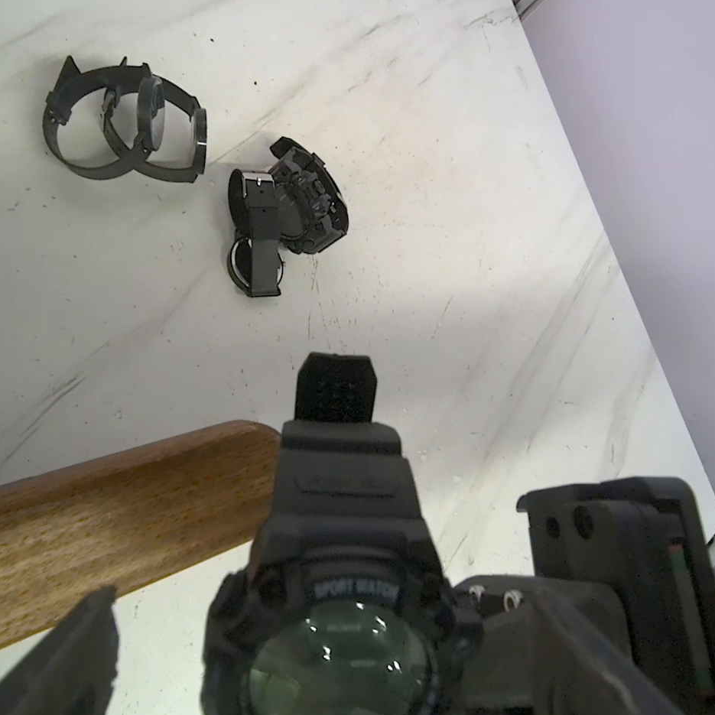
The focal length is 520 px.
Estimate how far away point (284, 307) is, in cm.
37.1
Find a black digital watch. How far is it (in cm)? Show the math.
Location: (343, 635)
Edge pixels: (252, 546), (481, 633)
Span in pixels = √((481 - 252)² + (633 - 546)²) = 245 px
Physical span ≈ 4.9 cm
Depth = focal length · physical span / span in pixels = 520 · 4.9 / 245 = 10.4 cm
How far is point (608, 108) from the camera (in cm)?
69.8
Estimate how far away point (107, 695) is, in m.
0.090
